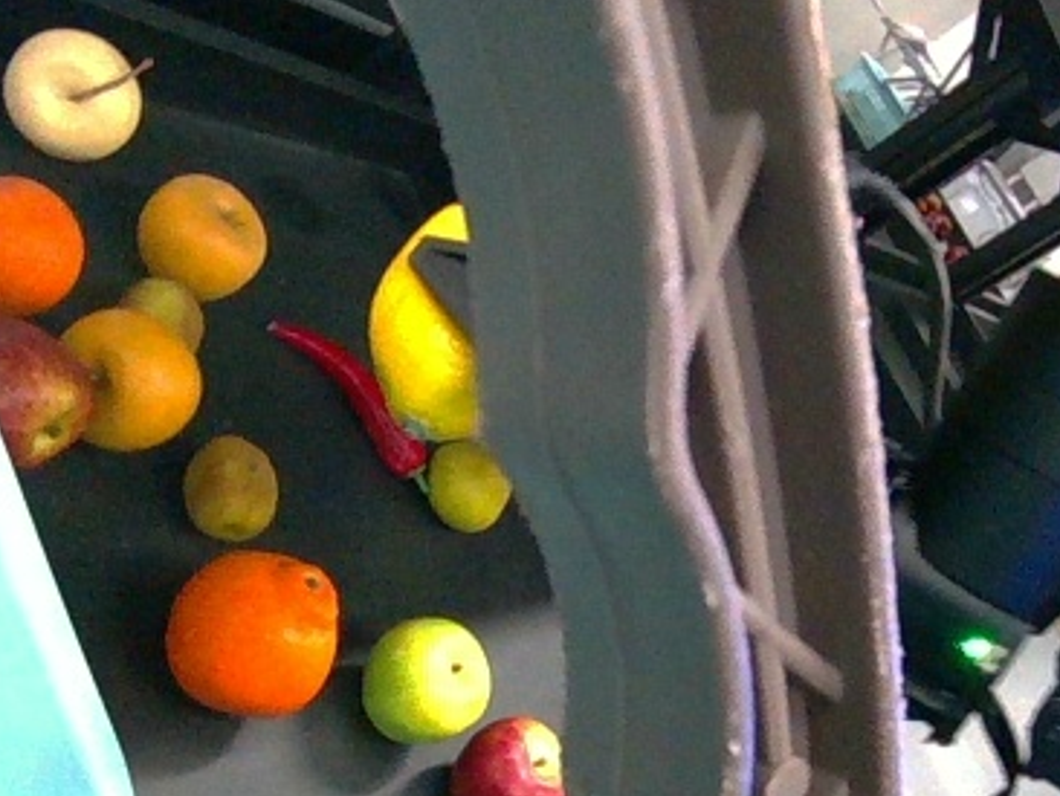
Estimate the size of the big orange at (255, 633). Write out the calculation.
Physical span ≈ 9.1 cm
Edge pixels: (166, 633), (337, 633)
Span in pixels = 337 − 166 = 171 px
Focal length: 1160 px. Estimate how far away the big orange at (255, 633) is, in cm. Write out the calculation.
Depth = focal length × physical span / span in pixels = 1160 × 9.1 / 171 = 61.7 cm
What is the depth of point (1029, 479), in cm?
28.0
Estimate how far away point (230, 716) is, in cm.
65.3
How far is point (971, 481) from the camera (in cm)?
28.8
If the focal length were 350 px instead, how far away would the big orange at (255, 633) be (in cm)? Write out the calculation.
Depth = focal length × physical span / span in pixels = 350 × 9.1 / 171 = 18.6 cm
